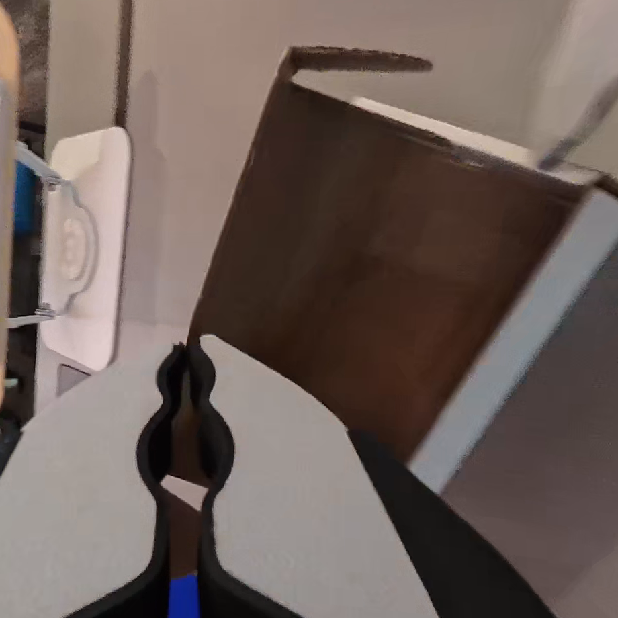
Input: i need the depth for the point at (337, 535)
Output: 7.4cm
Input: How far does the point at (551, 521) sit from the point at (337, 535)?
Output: 20.9cm
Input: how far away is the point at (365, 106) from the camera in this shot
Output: 25.3cm
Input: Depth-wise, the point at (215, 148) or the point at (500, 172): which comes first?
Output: the point at (500, 172)
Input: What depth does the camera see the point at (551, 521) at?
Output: 25.0cm
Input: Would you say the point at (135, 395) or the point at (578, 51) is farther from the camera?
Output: the point at (578, 51)
